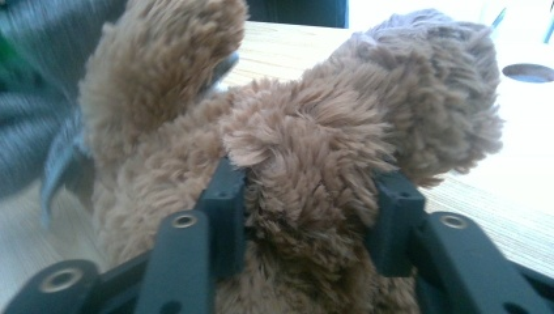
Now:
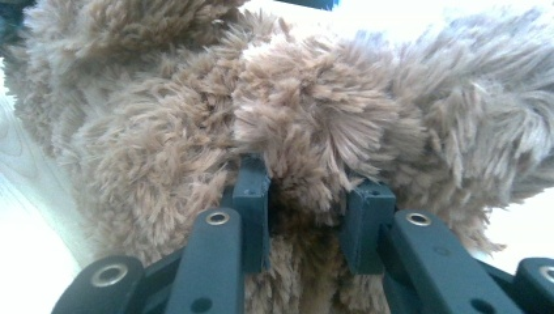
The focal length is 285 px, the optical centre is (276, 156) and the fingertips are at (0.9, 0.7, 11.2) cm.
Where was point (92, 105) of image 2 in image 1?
[121, 188]
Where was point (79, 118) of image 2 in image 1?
[112, 201]
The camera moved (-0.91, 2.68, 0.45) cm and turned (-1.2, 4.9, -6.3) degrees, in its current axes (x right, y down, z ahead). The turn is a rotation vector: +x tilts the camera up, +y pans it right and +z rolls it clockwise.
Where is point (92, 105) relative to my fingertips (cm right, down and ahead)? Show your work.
Match in image 1: (121, 188)
Lens distortion: small
Corrected for the turn = (121, 188) rotated by (1.2, -4.9, 6.3) degrees = (86, 164)
Shift in y = 164 - 105 = 59 px
Pixels from centre = 164 - 156 = 8 px
Depth = (focal length * move down - pixels from centre * move ahead) / shift = (285 * 2.68 - 8 * 0.45) / 59 = (763.8 - 3.6) / 59 = 760.2 / 59 = 12.9 cm
Right of the camera = (x - centre x) * depth / focal length = (92 - 276) * 12.9 / 285 = -8.3 cm
Down from the camera = (y - centre y) * depth / focal length = (105 - 156) * 12.9 / 285 = -2.3 cm
Offset = (right, down, depth) - fingertips = (-8.3, -2.3, 12.9) - (0.9, 0.7, 11.2) = (-9.2, -3.0, 1.7) cm
Between the fingers? no
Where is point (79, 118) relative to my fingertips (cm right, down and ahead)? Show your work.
Match in image 1: (112, 201)
Lens distortion: small
Corrected for the turn = (112, 201) rotated by (1.2, -4.9, 6.3) degrees = (74, 177)
Shift in y = 177 - 118 = 59 px
Pixels from centre = 177 - 156 = 21 px
Depth = (focal length * move down - pixels from centre * move ahead) / shift = (285 * 2.68 - 21 * 0.45) / 59 = (763.8 - 9.45) / 59 = 754.35 / 59 = 12.8 cm
Right of the camera ~ -9.0 cm
Down from the camera ~ -1.7 cm
Offset = (right, down, depth) - fingertips = (-9.0, -1.7, 12.8) - (0.9, 0.7, 11.2) = (-9.9, -2.4, 1.6) cm
Between the fingers? no
